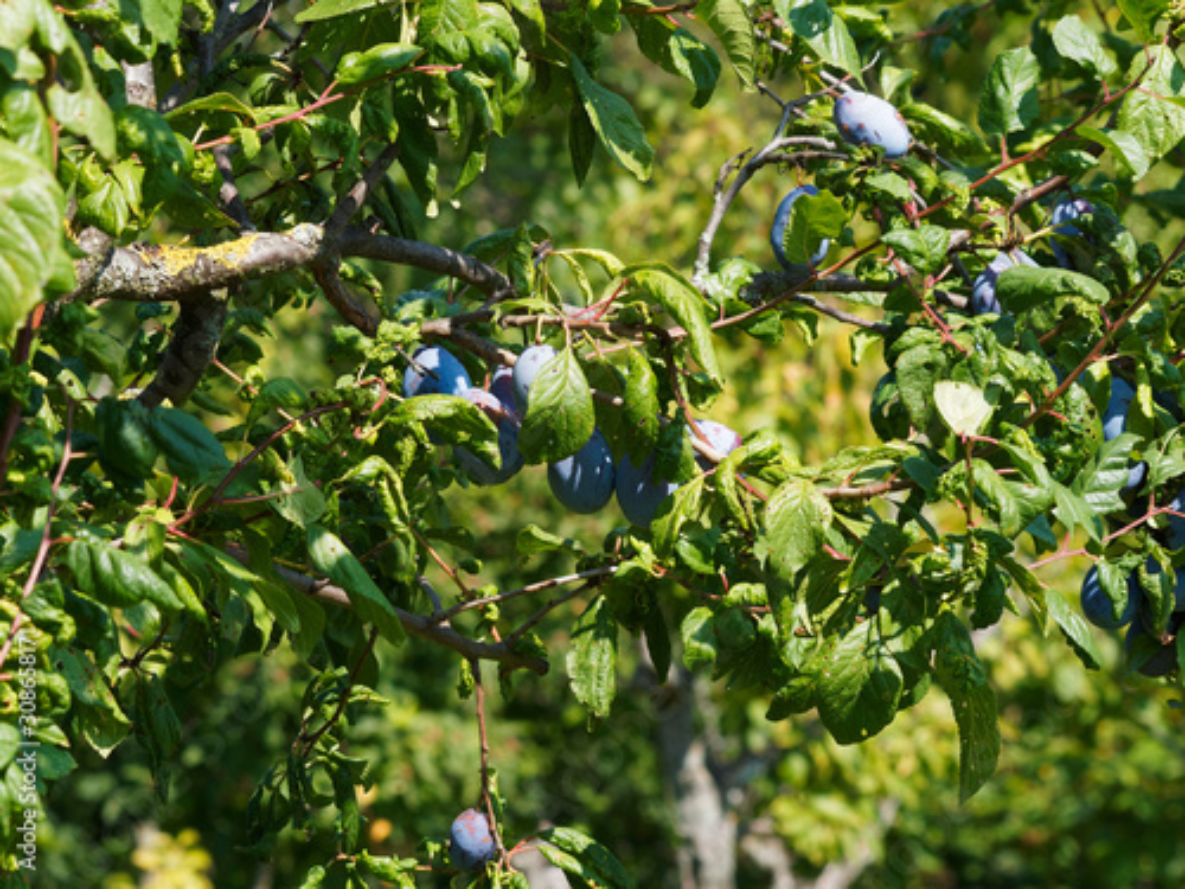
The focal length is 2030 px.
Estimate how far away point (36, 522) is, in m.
0.764
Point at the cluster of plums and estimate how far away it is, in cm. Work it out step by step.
Location: (567, 472)
Edge pixels: (408, 371), (669, 494)
Apparent size = sqrt((669 - 408)**2 + (494 - 371)**2) = 289 px
Physical size ~ 14.0 cm
Distance from the camera = focal length * physical size / apparent size = 2030 * 14.0 / 289 = 98.3 cm
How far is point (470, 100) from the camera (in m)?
0.886
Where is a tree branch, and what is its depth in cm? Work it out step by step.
Location: (408, 622)
Edge pixels: (228, 553), (546, 672)
Apparent size = sqrt((546 - 228)**2 + (672 - 553)**2) = 340 px
Physical size ~ 16.5 cm
Distance from the camera = focal length * physical size / apparent size = 2030 * 16.5 / 340 = 98.5 cm
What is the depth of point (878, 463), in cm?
92.7
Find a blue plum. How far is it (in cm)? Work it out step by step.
Location: (503, 442)
Edge pixels: (491, 394), (494, 482)
Apparent size = sqrt((494 - 491)**2 + (482 - 394)**2) = 88 px
Physical size ~ 4.3 cm
Distance from the camera = focal length * physical size / apparent size = 2030 * 4.3 / 88 = 99.2 cm
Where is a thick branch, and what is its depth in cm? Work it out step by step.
Location: (257, 259)
Edge pixels: (77, 273), (508, 278)
Apparent size = sqrt((508 - 77)**2 + (278 - 273)**2) = 431 px
Physical size ~ 19.5 cm
Distance from the camera = focal length * physical size / apparent size = 2030 * 19.5 / 431 = 91.8 cm
